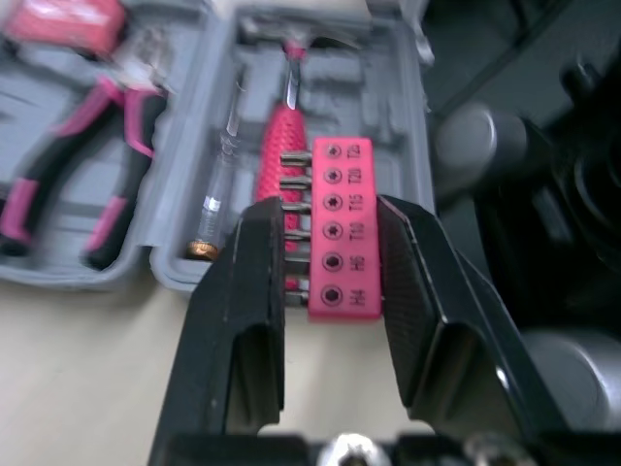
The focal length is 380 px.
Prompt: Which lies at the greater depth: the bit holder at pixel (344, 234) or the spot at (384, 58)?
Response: The spot at (384, 58) is more distant.

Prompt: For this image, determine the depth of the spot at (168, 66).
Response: About 21.9 centimeters.

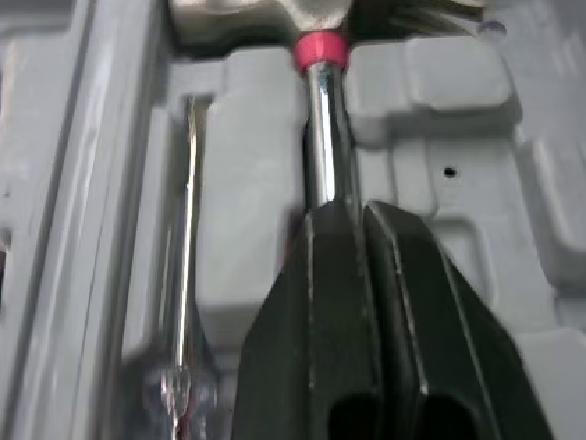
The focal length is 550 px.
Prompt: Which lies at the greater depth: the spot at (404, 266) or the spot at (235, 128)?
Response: The spot at (235, 128) is more distant.

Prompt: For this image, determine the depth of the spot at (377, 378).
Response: About 5.9 centimeters.

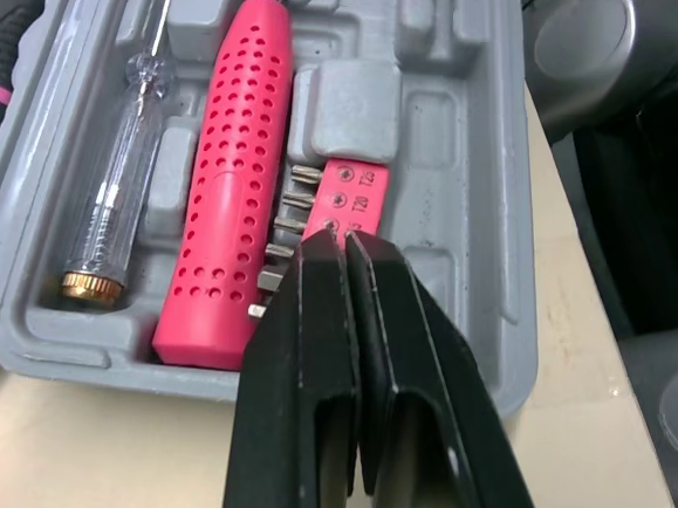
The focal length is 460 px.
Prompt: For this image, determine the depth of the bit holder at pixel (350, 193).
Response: About 11.2 centimeters.

